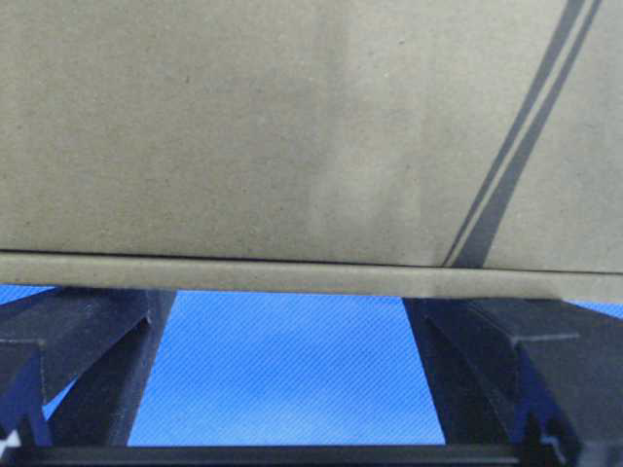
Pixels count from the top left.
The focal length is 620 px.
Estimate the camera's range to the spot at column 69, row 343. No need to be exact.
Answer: 10 cm
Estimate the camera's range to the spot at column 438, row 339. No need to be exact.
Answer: 13 cm
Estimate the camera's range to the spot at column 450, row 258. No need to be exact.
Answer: 11 cm
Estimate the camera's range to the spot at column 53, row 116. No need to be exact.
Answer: 10 cm
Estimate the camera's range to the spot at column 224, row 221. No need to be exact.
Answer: 10 cm
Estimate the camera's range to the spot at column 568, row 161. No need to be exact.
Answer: 10 cm
